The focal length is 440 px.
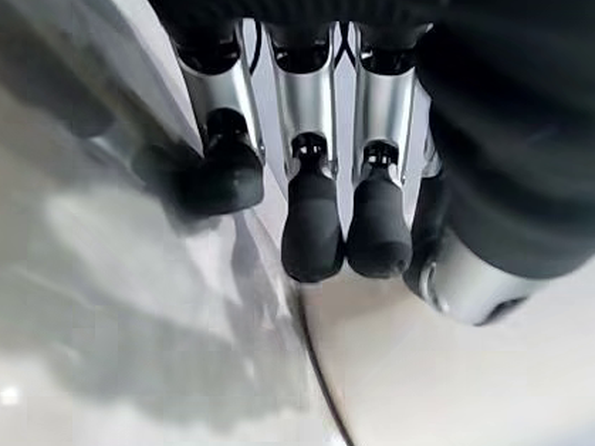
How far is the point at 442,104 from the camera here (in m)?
0.067

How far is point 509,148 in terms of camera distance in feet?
0.203

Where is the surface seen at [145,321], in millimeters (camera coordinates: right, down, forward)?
(-21, 14, 66)

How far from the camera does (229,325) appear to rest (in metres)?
0.094

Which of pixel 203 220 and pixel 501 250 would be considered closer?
pixel 501 250

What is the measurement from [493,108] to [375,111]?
0.238 ft

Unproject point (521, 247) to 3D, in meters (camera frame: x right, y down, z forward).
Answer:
(0.040, 0.004, 0.075)

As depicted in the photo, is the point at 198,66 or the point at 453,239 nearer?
the point at 453,239

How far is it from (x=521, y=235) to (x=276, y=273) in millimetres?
93

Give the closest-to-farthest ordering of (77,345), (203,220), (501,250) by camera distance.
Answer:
1. (77,345)
2. (501,250)
3. (203,220)

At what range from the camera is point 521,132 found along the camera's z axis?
2.29 inches

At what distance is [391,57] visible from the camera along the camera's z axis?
11.3 centimetres

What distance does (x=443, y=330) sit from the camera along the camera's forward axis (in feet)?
0.488

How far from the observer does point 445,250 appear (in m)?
0.099

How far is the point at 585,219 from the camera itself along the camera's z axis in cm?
6.2

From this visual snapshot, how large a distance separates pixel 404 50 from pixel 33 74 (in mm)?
80

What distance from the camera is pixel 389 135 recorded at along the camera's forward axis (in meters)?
0.136

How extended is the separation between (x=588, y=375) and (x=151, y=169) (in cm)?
15.1

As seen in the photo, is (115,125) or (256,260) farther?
(256,260)

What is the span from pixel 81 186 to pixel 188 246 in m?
0.029

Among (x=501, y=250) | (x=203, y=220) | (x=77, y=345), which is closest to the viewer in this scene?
(x=77, y=345)

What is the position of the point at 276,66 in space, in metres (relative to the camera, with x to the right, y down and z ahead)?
(-0.006, -0.045, 0.128)

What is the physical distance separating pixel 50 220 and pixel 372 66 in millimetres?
89
